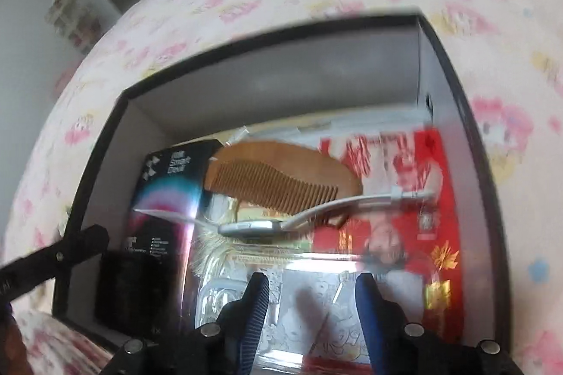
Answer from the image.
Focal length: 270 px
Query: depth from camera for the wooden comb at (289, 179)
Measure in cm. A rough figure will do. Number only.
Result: 18
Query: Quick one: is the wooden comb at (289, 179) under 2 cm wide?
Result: No
